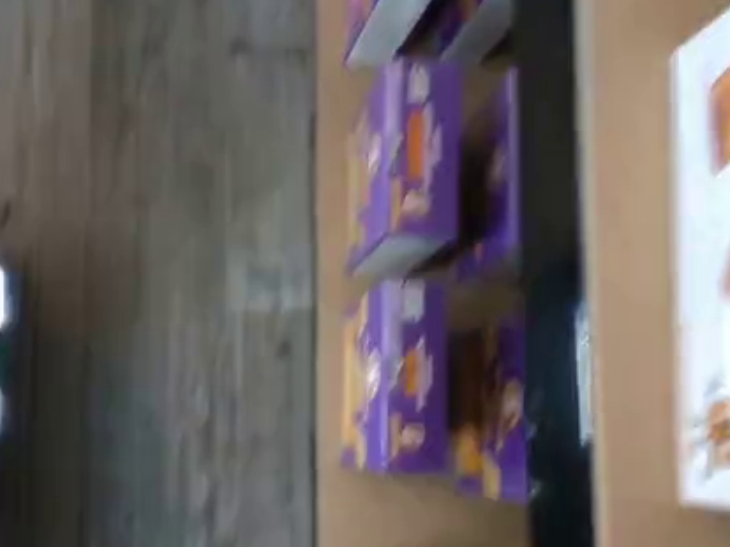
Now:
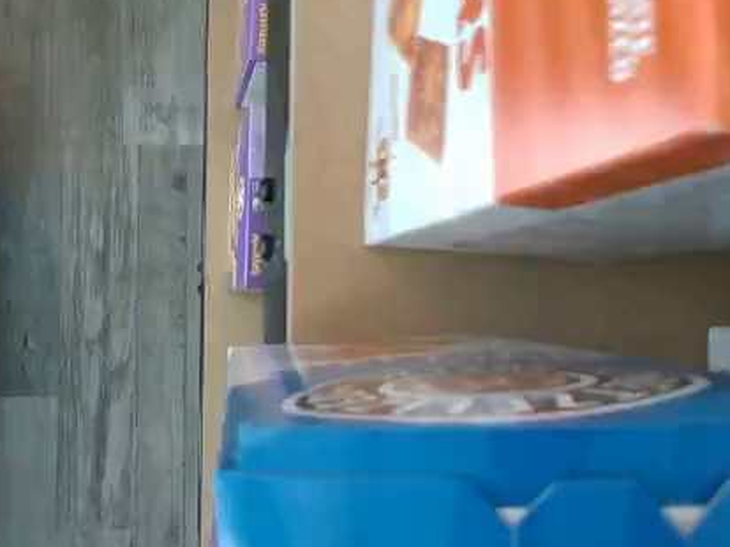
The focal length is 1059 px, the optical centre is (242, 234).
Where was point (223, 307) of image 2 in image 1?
[338, 482]
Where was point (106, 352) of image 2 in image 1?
[212, 529]
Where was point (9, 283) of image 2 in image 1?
[114, 454]
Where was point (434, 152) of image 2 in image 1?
out of view
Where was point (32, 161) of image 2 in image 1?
[138, 328]
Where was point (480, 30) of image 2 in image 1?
out of view
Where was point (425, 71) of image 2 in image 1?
out of view
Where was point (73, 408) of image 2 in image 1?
out of view
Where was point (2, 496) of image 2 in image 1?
out of view
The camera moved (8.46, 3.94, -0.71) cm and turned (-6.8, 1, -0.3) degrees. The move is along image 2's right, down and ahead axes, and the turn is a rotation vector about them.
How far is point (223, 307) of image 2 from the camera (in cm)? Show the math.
Same point in image 1: (338, 482)
Lens distortion: small
Corrected for the turn = (338, 482) rotated by (6.8, -1, 0.3) degrees = (317, 353)
Disparity in x = 317 - 223 = 94 px
Pixels from centre = 317 - 242 = 75 px
Depth = (focal length * move right - pixels from centre * move ahead) / disparity = (1059 * 8.46 - 75 * (-0.71)) / 94 = (8959.14 - (-53.25)) / 94 = 9012.39 / 94 = 95.9 cm
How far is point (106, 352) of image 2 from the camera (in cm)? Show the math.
Same point in image 1: (212, 529)
Lens distortion: small
Corrected for the turn = (212, 529) rotated by (6.8, -1, 0.3) degrees = (193, 397)
Disparity in x = 193 - 106 = 87 px
Pixels from centre = 193 - 242 = -49 px
Depth = (focal length * move right - pixels from centre * move ahead) / disparity = (1059 * 8.46 - (-49) * (-0.71)) / 87 = (8959.14 - 34.79) / 87 = 8924.35 / 87 = 102.6 cm
